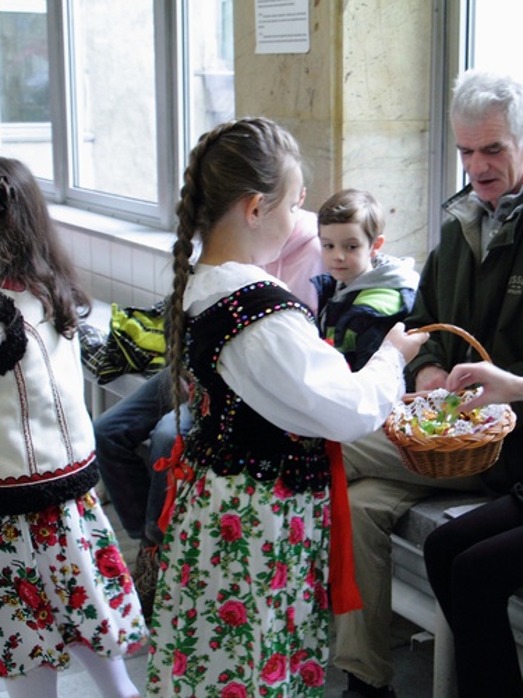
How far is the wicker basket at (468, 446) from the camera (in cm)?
234.8
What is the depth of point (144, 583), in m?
3.391
